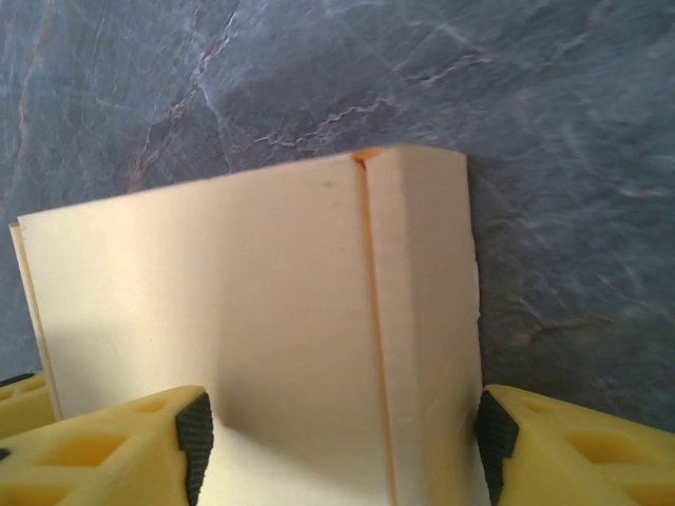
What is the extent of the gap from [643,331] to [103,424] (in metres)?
0.103

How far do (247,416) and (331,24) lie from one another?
10.2 centimetres

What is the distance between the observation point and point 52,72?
0.201 metres

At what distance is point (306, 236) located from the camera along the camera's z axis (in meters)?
0.077

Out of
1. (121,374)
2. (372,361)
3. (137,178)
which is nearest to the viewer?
(372,361)

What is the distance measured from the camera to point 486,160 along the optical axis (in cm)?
9.3

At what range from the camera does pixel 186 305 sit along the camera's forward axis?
99mm

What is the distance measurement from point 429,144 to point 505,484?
0.244ft

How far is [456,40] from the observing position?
0.304ft

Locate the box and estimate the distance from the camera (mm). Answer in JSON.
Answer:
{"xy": [243, 316], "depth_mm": 89}

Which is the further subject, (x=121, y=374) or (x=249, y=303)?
(x=121, y=374)

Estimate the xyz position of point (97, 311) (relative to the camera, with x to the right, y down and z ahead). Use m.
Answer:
(-0.073, 0.019, 0.122)

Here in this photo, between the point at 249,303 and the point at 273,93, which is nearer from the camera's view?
the point at 249,303

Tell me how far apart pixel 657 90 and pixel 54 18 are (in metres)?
0.239

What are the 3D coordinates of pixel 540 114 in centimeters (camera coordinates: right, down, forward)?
(4.1, -2.8, 8.5)

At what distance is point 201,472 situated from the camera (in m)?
0.089

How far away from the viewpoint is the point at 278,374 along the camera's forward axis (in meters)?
0.086

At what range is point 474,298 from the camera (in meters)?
0.096
